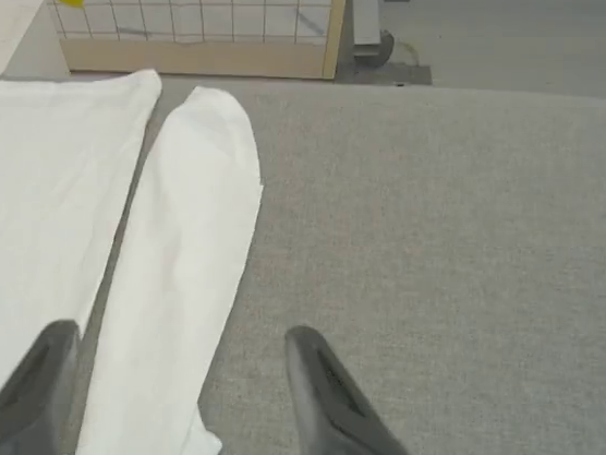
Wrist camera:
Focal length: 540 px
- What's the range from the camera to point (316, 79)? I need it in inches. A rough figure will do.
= 38
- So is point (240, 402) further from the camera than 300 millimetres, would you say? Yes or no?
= no
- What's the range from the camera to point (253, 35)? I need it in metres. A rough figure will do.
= 0.91
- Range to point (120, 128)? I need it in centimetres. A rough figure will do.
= 36
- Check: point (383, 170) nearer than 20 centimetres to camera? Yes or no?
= no
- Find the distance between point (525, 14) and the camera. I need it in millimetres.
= 1085
